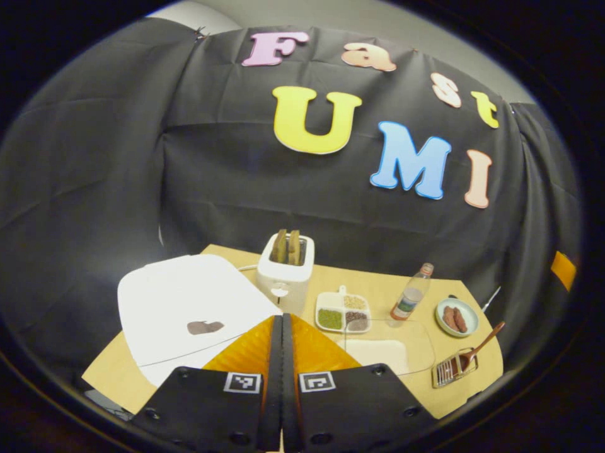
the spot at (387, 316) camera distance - 0.556 meters
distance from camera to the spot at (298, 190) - 0.826 meters
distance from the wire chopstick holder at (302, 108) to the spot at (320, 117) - Not in frame
